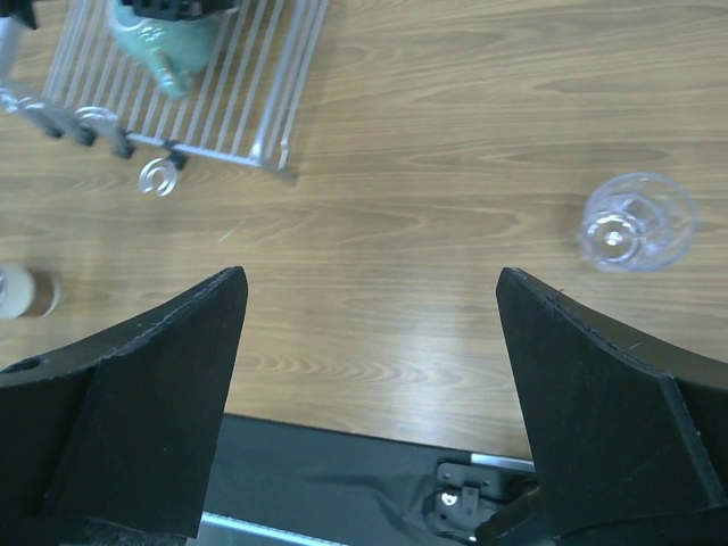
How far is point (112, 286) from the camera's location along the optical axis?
0.63 metres

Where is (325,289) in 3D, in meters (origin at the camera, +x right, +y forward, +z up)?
(-0.056, 0.549, -0.001)

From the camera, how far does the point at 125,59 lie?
26.33 inches

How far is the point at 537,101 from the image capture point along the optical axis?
1.758 feet

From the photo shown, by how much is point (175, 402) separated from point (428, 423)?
41.9 cm

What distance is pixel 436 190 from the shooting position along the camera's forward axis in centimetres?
54.2

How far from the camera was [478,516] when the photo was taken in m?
0.44

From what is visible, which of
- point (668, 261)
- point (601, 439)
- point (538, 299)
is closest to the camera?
point (601, 439)

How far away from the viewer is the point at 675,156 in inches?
18.97

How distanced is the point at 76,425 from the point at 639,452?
0.295 ft

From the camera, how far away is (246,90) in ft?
2.04

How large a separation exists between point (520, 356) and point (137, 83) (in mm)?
745

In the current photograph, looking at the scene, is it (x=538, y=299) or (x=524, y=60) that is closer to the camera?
(x=538, y=299)

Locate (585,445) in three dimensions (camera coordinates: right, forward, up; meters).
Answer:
(0.044, 0.091, -0.032)

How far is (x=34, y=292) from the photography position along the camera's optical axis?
2.001 feet

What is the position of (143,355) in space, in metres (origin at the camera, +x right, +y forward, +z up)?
(-0.044, 0.086, -0.013)

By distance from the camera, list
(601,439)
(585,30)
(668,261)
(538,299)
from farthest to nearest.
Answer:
(585,30) > (668,261) > (538,299) > (601,439)

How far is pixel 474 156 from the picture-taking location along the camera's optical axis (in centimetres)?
54.0

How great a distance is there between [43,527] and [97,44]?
844 mm

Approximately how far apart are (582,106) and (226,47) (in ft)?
1.65

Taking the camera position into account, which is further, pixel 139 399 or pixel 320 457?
pixel 320 457

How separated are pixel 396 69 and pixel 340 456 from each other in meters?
0.50

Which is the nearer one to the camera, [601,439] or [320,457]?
[601,439]
